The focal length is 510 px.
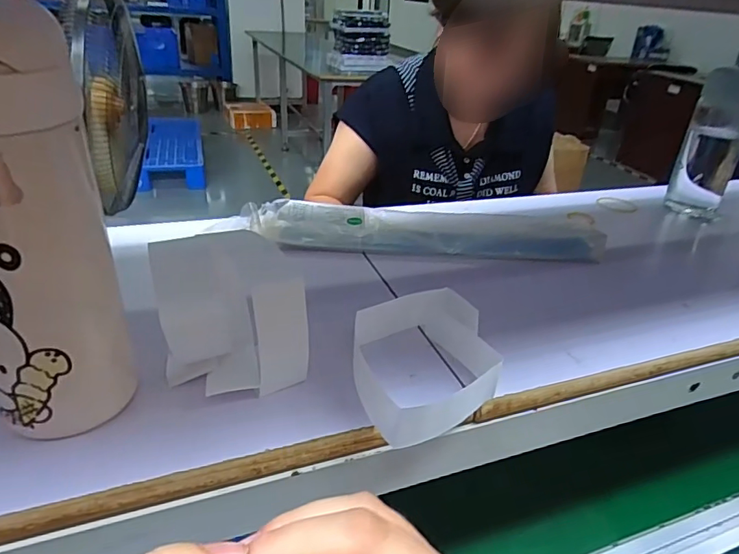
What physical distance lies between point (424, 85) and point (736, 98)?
1.637ft

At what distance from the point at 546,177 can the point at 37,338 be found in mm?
984

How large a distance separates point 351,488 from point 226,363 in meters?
0.102

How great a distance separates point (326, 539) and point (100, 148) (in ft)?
3.218

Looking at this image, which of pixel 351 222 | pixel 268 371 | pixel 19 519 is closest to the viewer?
pixel 19 519

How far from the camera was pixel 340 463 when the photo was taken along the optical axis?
0.282 metres

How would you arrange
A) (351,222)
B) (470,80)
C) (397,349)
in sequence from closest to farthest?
1. (397,349)
2. (351,222)
3. (470,80)

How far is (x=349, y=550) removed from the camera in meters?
0.145

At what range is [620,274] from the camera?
64.0 centimetres

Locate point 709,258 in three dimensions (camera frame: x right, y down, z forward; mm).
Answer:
(637, -35, 941)

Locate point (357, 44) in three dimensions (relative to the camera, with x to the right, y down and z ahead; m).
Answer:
(-0.061, -1.206, 2.675)

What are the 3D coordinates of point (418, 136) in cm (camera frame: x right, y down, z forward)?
(9.0, -25.4, 93.0)

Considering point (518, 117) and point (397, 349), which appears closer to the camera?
point (397, 349)

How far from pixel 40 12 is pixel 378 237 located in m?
0.304

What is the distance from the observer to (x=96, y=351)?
0.261 meters

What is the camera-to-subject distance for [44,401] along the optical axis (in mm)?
248

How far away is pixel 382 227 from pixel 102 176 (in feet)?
2.448

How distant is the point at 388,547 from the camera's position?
0.147m

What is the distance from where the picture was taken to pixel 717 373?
0.383 m

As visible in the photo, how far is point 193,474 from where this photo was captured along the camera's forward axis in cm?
25.3

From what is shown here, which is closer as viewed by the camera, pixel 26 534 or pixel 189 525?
pixel 26 534

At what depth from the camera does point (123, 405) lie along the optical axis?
0.926 feet

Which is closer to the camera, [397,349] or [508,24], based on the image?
[397,349]
